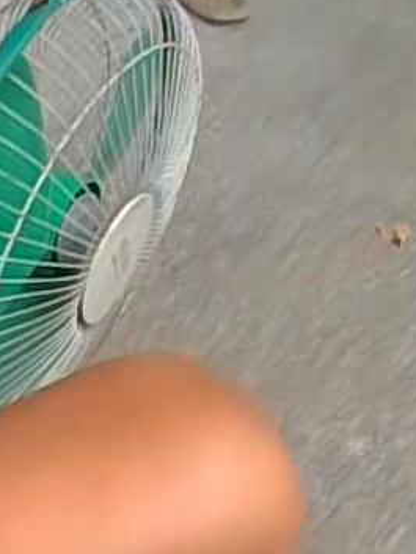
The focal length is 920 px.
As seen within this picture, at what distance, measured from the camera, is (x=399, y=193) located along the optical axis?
1.156 m

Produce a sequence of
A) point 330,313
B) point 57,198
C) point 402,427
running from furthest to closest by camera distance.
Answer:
point 330,313 > point 402,427 > point 57,198

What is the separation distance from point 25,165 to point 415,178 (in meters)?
0.785

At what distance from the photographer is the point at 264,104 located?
4.290 feet

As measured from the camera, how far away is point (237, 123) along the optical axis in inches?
49.74

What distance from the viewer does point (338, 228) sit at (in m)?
1.110

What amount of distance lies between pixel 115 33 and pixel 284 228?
60.4cm

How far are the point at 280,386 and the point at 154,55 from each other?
1.476 ft

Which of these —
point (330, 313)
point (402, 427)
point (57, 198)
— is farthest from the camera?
point (330, 313)

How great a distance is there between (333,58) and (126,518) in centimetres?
116.8

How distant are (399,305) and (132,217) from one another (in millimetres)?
504

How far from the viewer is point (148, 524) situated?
0.968 feet

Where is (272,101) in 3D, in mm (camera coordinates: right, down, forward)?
(87, -236, 1317)

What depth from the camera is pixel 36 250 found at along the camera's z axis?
1.660 ft

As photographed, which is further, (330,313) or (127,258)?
(330,313)

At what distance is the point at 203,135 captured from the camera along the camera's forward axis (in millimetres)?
1217

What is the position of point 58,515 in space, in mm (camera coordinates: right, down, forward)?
(-49, 78, 295)

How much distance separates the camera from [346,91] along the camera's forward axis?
1337mm

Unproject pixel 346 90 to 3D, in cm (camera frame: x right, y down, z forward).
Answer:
(19.1, -25.4, 134.0)

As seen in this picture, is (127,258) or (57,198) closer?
(57,198)

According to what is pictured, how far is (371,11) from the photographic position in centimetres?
145.2

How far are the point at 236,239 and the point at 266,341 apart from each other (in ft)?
0.534

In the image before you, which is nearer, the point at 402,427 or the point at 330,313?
the point at 402,427
